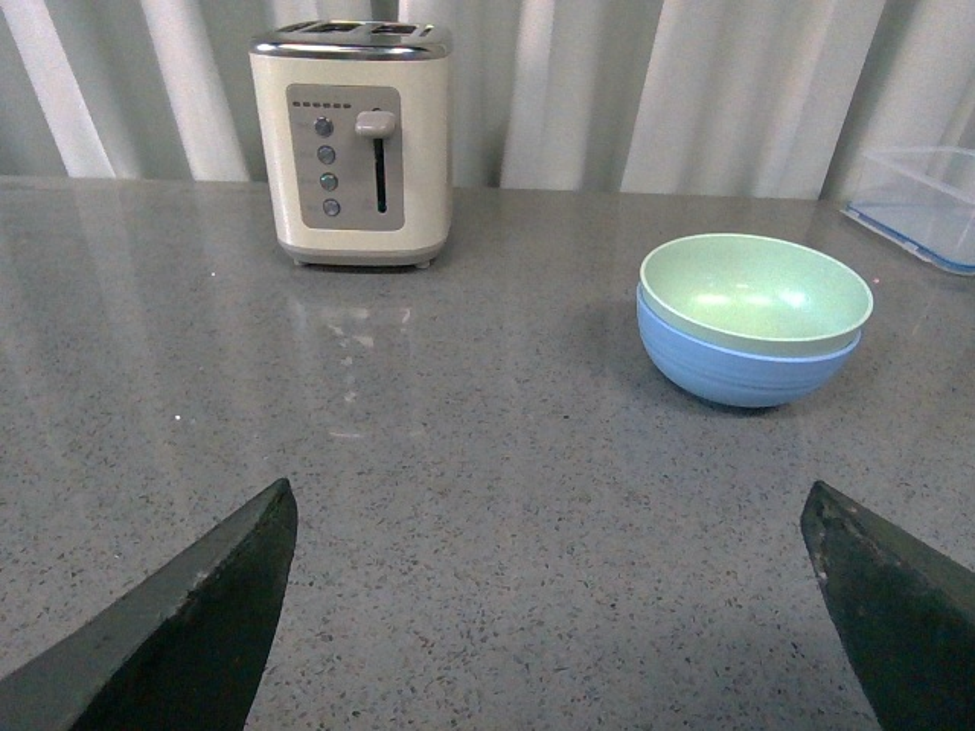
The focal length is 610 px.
With respect to the gripper tips, the lateral displacement of the blue bowl at (x=744, y=370) is 5.2 inches to the right.
The scene depth at the blue bowl at (x=744, y=370) is 13.0 inches.
Measured at the fingertips, my distance to the green bowl at (x=753, y=293) is 14.8 inches.
